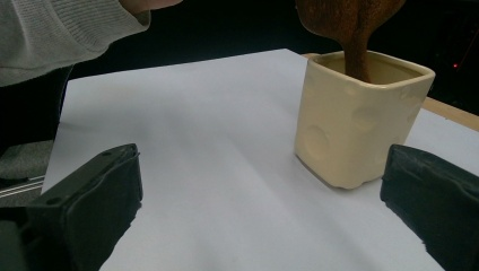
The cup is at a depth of 18.7 cm.
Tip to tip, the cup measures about 13.6 cm.
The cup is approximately 9.6 cm in width.
